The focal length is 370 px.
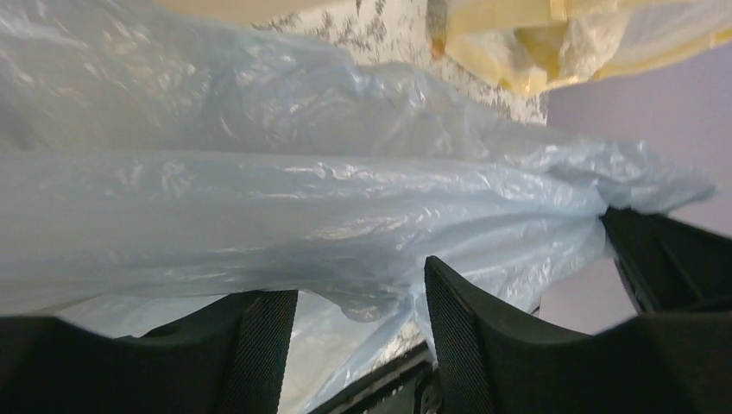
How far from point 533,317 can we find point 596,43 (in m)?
0.402

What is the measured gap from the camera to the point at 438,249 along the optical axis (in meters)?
0.171

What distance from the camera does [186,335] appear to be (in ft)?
0.215

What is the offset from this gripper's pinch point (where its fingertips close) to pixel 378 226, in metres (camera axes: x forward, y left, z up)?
(0.000, -0.006, 0.013)

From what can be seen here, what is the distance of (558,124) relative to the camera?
2.102 ft

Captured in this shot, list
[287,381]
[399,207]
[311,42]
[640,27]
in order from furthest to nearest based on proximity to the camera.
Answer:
[640,27]
[287,381]
[311,42]
[399,207]

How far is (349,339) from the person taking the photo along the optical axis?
276mm

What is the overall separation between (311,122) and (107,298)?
12.6 cm

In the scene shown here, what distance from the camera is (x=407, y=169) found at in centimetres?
15.6

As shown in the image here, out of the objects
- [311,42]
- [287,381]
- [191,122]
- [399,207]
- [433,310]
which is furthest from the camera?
[287,381]

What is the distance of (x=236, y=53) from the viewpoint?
0.185 metres

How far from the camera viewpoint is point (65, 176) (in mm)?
125

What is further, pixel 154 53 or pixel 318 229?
pixel 154 53

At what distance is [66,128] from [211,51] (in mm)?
71

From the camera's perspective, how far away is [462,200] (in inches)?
6.70

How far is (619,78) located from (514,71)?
256 millimetres

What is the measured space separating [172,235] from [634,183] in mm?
243

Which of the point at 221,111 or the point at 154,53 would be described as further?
the point at 221,111

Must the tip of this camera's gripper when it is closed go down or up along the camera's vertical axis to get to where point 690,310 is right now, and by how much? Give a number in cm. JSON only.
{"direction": "down", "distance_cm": 3.8}

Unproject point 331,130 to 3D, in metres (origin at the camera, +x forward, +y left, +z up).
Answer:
(0.206, 0.020, 0.045)

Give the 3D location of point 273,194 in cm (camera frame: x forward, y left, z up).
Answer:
(13.7, 3.5, 0.6)

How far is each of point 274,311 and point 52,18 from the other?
138 millimetres

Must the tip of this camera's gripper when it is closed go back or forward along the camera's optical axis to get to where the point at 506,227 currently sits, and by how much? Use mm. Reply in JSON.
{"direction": "forward", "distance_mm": 45}

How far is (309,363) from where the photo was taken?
253 mm

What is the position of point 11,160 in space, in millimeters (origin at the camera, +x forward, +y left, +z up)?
(127, 123, 17)

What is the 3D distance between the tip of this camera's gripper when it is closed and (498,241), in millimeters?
83

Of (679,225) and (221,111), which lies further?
(679,225)
